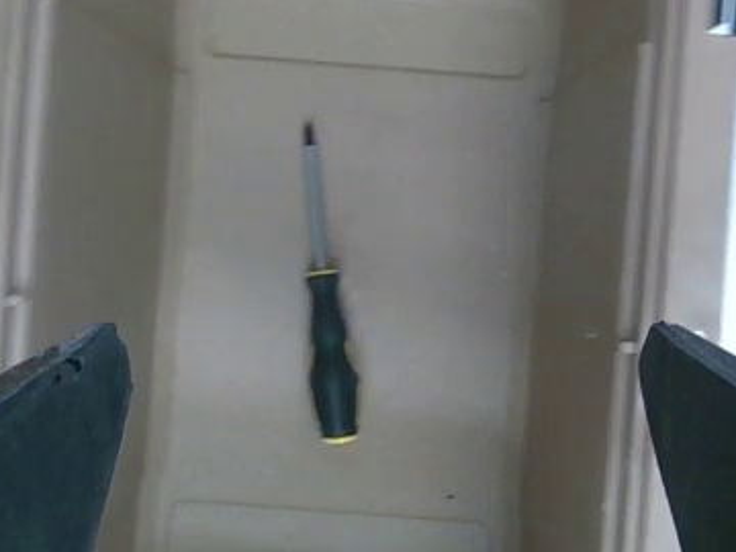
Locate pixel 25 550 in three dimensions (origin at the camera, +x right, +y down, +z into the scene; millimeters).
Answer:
(-42, 33, 110)

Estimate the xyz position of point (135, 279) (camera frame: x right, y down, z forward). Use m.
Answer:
(-0.106, 0.001, 0.409)

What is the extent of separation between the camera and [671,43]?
11.05 inches

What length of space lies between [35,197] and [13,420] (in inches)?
7.99

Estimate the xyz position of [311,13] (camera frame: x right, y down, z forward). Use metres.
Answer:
(-0.028, -0.133, 0.442)

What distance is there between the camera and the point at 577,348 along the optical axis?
1.155 ft

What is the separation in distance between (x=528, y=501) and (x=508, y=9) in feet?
0.801

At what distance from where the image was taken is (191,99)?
0.445 m

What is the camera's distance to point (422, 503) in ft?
1.502

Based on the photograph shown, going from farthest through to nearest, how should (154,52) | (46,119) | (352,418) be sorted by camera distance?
(352,418)
(154,52)
(46,119)

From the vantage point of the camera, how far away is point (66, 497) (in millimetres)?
123

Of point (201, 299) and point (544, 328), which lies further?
point (201, 299)

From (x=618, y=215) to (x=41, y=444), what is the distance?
23.7 cm

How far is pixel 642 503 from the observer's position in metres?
0.289

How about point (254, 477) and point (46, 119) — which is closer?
point (46, 119)

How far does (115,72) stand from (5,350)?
0.126 metres

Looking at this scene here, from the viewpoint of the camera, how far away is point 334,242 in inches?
17.67

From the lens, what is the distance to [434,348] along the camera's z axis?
0.451m

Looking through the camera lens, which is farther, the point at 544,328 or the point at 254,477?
the point at 254,477

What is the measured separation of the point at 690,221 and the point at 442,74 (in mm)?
195

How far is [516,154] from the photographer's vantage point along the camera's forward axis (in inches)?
17.47

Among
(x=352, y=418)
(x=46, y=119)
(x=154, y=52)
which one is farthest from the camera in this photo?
(x=352, y=418)

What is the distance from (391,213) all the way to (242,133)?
0.281 ft
